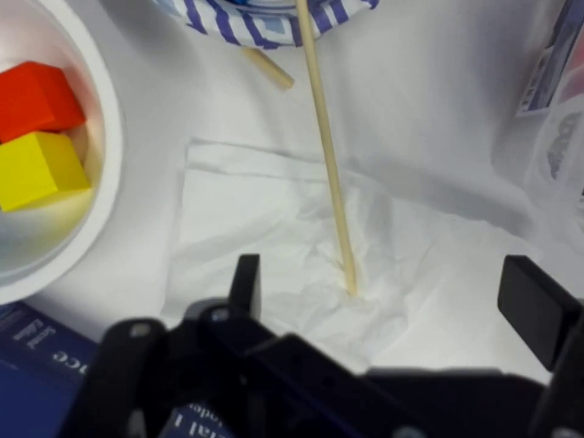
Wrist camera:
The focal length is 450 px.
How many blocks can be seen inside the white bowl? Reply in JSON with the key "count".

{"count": 2}

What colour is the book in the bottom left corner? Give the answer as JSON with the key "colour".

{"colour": "blue"}

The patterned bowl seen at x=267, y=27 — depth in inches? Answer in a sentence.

I'd say 8.1 inches.

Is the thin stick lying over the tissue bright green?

No, it's a light wood colour.

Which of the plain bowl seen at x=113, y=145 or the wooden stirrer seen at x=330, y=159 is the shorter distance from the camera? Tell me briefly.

The plain bowl, by the look of it.

